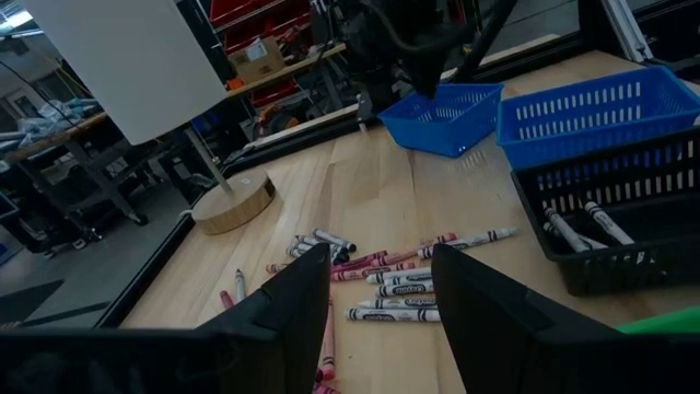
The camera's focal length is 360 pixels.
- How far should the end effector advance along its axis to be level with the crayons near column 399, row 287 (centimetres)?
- about 17 centimetres
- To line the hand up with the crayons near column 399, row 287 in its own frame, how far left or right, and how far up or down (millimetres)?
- right 30 millimetres; down 120 millimetres
